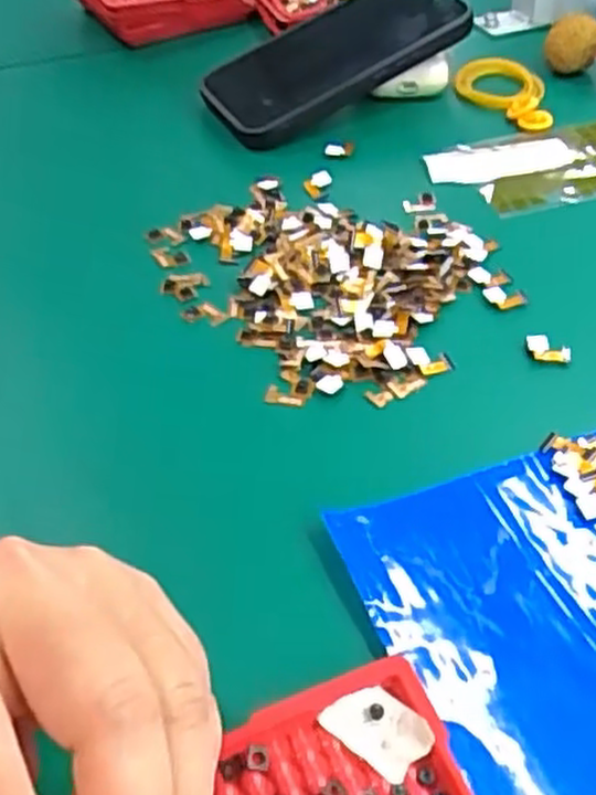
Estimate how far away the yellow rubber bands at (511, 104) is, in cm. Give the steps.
Endpoints: (457, 71), (553, 123)
Physical size ~ 6.9 cm
Size in pixels = sqrt((553 - 457)**2 + (123 - 71)**2) = 109 px
Focal length ~ 830 px
Depth = focal length * physical size / size in pixels = 830 * 6.9 / 109 = 52.5 cm
